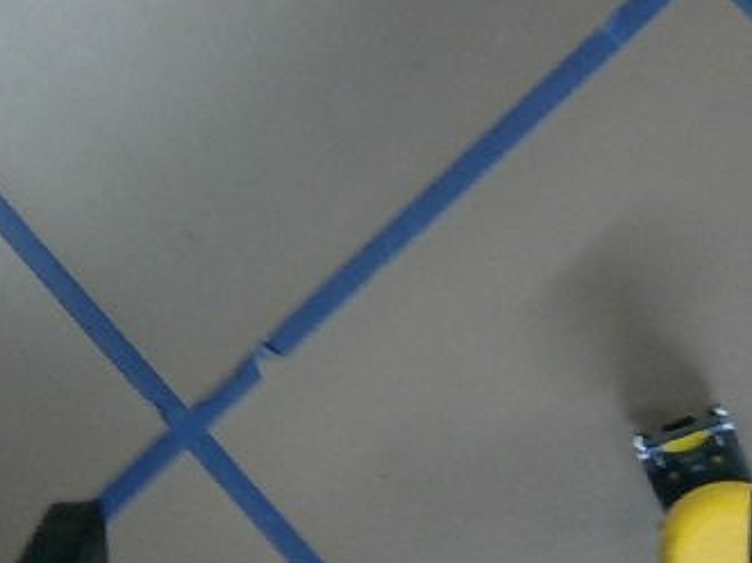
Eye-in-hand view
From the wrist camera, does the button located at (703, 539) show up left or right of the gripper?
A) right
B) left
A)
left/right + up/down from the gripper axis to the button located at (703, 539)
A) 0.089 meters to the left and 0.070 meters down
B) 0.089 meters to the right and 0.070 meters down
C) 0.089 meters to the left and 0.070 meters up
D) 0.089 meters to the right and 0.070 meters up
B)
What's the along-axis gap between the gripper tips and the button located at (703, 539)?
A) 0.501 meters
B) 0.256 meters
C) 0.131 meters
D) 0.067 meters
C)
